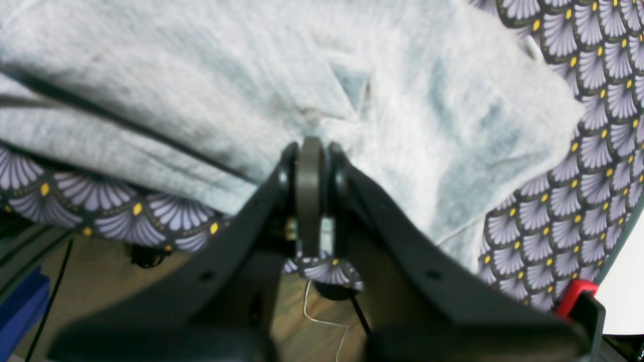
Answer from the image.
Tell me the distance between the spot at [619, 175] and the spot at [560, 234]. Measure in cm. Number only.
6.4
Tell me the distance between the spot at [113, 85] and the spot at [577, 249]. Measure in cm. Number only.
33.4
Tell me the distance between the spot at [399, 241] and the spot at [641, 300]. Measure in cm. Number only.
39.2
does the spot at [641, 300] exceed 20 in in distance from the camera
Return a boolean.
False
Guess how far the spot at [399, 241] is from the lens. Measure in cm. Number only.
6.8
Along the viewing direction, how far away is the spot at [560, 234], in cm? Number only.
21.5
